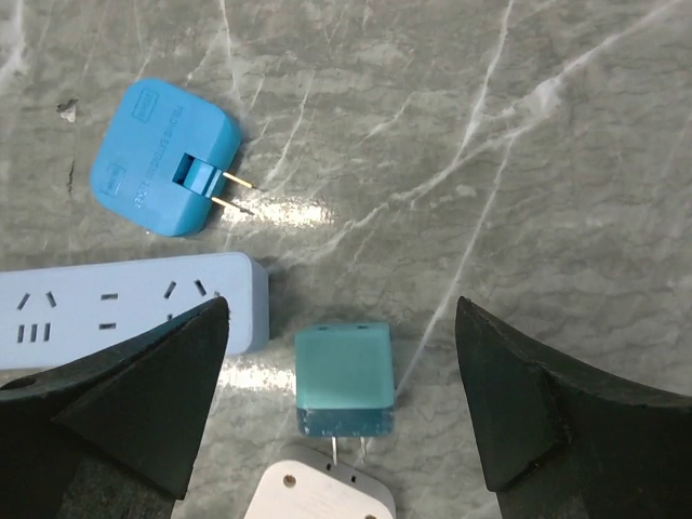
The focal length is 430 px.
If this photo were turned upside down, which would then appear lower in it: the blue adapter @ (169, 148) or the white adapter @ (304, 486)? The blue adapter
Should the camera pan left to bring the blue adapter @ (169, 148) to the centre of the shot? Yes
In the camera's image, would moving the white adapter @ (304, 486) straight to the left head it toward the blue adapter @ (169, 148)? Yes
